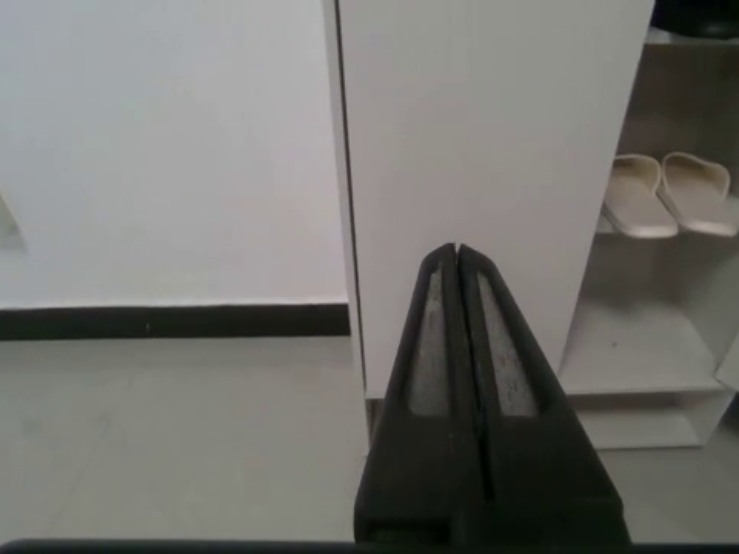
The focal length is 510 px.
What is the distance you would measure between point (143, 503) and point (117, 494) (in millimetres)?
42

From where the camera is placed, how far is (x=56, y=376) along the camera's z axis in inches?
34.01

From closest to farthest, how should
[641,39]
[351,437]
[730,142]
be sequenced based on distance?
1. [641,39]
2. [730,142]
3. [351,437]

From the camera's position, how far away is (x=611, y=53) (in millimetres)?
370

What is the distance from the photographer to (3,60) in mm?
663

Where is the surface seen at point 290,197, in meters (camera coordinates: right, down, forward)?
(-0.114, -0.115, 0.755)

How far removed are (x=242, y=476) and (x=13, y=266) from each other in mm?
500

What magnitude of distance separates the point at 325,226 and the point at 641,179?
0.44 meters

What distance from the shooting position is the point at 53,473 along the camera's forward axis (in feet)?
2.40

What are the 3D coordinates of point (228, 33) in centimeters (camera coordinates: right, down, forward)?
(-16.7, -29.2, 62.8)

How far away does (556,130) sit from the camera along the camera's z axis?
1.338ft

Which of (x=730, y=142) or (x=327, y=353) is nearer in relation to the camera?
(x=730, y=142)

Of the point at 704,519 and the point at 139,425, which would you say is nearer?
the point at 704,519

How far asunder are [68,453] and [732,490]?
3.049 ft

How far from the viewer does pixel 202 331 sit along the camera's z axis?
89.2cm

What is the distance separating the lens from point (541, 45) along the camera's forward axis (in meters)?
0.37

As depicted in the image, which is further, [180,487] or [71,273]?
[71,273]

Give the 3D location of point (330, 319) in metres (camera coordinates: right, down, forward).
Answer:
(-0.065, 0.072, 0.869)

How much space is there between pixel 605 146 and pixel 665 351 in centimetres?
37.7

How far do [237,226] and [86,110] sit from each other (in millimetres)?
238

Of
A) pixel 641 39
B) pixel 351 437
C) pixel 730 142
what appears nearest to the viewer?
pixel 641 39

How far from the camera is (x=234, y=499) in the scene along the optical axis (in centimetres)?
67.7

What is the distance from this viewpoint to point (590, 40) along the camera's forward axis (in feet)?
1.20
